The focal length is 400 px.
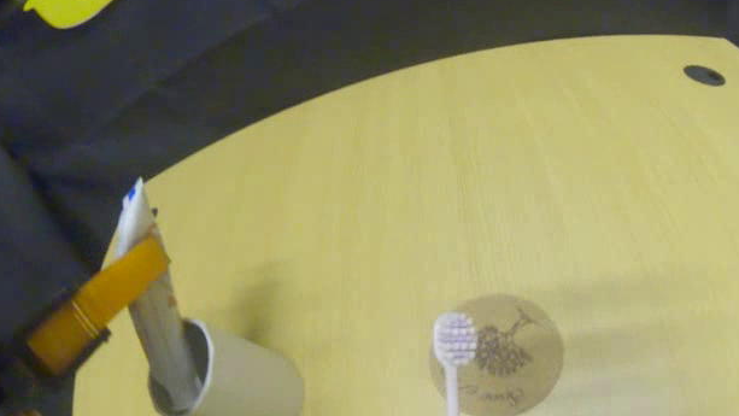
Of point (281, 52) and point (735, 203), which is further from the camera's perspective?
point (281, 52)

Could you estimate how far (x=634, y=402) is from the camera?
182 mm

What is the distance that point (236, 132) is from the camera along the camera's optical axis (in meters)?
0.772

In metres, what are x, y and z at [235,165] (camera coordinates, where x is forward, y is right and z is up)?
(0.662, -0.228, 0.095)

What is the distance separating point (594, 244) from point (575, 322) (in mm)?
84

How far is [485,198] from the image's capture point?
36.8cm

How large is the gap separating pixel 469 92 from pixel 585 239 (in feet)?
1.023

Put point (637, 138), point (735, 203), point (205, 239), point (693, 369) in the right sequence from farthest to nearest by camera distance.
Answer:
1. point (205, 239)
2. point (637, 138)
3. point (735, 203)
4. point (693, 369)

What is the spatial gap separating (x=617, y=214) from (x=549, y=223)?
0.205ft

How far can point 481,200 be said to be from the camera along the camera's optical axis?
1.205 feet

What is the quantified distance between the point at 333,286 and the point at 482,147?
23.1 centimetres

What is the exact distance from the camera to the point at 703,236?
24.2cm

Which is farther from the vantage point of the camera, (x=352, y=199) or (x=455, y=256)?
(x=352, y=199)

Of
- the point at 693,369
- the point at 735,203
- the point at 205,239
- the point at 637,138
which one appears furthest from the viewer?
the point at 205,239

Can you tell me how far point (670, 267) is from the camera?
9.45 inches

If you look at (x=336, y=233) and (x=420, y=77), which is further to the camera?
(x=420, y=77)

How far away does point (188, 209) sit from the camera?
0.643 metres

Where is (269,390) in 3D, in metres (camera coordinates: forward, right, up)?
(0.257, -0.079, -0.143)

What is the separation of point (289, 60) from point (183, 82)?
0.715ft

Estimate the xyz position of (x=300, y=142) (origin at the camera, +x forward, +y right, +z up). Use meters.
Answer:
(0.598, -0.104, 0.117)

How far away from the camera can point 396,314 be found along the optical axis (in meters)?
0.306

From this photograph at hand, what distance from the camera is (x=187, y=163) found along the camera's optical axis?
31.86 inches

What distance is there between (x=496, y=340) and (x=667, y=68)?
492 millimetres
